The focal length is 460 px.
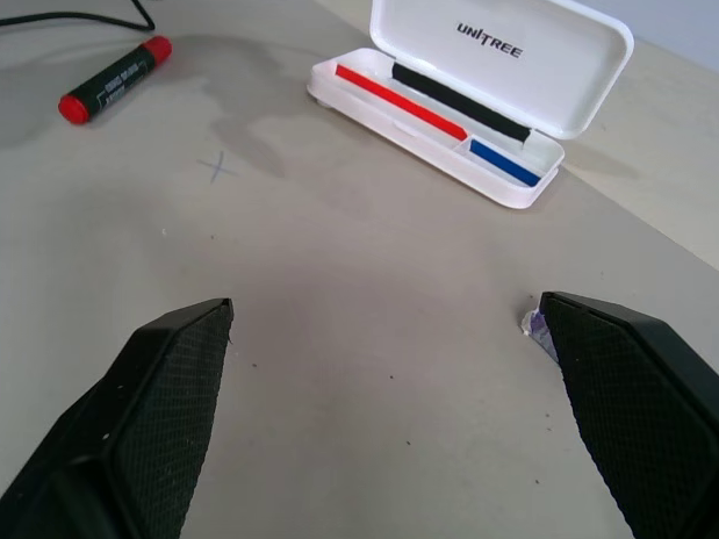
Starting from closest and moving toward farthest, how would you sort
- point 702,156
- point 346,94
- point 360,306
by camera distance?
1. point 360,306
2. point 346,94
3. point 702,156

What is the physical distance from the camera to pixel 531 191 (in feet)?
0.98

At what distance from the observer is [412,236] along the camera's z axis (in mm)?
275

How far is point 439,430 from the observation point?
19.6 centimetres

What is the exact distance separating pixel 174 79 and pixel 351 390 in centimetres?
28.7

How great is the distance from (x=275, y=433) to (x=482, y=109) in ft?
0.96

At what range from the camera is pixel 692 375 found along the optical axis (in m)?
0.06

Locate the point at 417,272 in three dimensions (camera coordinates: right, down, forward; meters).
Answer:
(0.032, 0.002, 0.255)

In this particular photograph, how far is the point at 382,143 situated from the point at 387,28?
0.362 ft

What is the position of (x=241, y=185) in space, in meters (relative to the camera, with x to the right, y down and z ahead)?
(-0.072, -0.051, 0.278)

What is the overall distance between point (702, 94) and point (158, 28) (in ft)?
1.90

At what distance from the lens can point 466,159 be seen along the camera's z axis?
312mm

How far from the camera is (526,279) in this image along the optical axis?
0.27 metres

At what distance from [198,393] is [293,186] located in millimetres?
219

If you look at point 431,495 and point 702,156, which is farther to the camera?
point 702,156

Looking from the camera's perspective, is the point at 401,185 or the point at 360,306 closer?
the point at 360,306

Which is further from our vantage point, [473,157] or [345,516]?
[473,157]

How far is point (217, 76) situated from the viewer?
0.36m

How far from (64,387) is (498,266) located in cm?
22.5

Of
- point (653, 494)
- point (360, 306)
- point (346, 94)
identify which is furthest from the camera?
point (346, 94)

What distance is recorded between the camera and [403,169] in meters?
0.32

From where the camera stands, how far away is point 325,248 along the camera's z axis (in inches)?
10.00

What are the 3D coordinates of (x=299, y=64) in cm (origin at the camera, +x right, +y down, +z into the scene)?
(-5.3, -18.1, 40.2)
